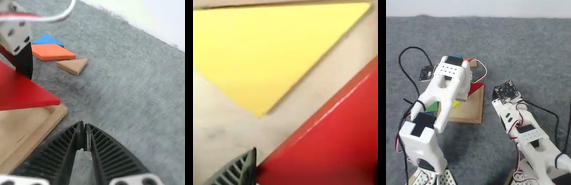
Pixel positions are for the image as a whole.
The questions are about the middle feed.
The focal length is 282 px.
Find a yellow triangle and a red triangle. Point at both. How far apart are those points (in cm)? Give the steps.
Yellow triangle: pixel (251, 42), depth ≈ 12.1 cm
Red triangle: pixel (332, 180), depth ≈ 12.2 cm
Offset across the image ≈ 6.9 cm
Depth offset = 12.2 - 12.1 = 0.1 cm
Straight-line distance = √(offset across the image² + depth offset²) = √(6.9² + 0.1²) = 6.9 cm
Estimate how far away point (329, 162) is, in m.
0.12
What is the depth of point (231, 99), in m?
0.14
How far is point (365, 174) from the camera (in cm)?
12.1
